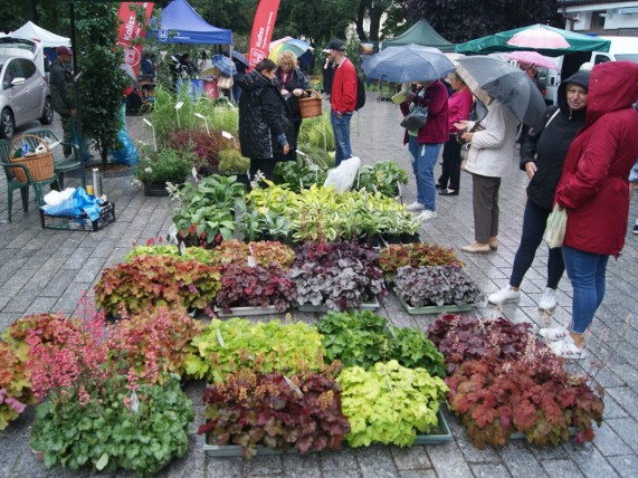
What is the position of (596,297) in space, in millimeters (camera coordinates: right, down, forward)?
(1906, 404, 3987)

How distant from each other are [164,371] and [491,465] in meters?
1.94

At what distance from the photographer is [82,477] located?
2.92m

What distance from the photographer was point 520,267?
16.0 ft

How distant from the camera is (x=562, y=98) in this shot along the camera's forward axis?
4.20 metres

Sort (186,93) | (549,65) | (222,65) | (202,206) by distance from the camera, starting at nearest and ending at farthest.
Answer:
(202,206) → (186,93) → (549,65) → (222,65)

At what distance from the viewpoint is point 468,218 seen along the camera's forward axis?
7.41m

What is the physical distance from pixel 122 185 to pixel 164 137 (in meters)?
1.54

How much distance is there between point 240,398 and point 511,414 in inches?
59.4

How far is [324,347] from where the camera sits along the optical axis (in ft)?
12.3

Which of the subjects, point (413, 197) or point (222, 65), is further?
point (222, 65)

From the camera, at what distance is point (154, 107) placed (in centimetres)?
1019

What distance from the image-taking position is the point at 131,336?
3548 millimetres

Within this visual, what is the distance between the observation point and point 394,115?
18676 millimetres

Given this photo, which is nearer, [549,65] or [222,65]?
[549,65]

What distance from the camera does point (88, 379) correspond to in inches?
125

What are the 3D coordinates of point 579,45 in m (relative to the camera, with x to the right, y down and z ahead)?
(5.24, -3.90, 11.66)

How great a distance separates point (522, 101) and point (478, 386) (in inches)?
116

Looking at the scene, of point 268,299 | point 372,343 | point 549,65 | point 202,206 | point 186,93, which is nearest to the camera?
point 372,343

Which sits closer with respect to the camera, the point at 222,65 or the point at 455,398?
the point at 455,398

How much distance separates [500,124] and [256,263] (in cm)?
271

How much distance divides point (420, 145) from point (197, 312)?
3.86 meters

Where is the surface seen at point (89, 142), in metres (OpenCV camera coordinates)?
(-3.82, -1.61, 9.46)
